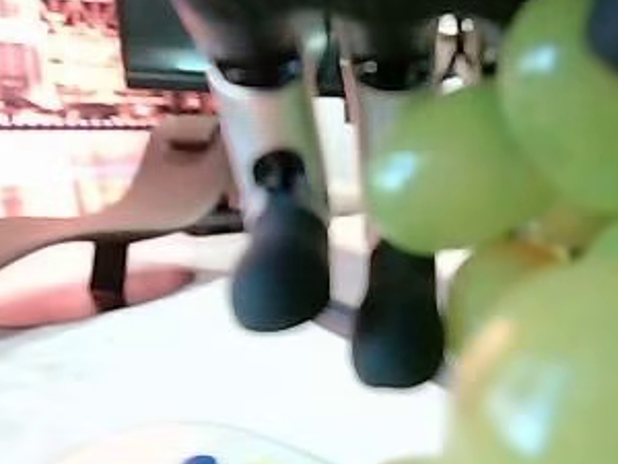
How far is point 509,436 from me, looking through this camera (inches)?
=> 2.1 in
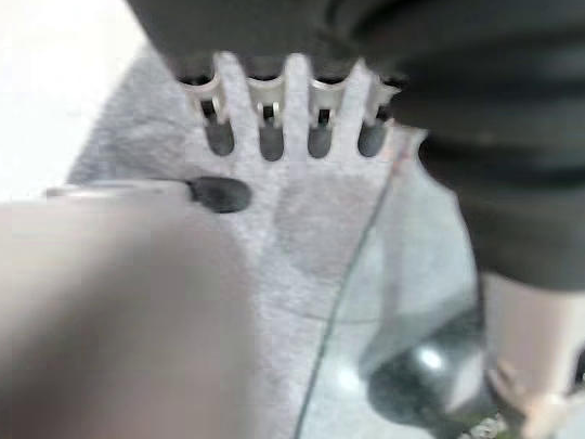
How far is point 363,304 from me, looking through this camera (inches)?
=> 26.4 in
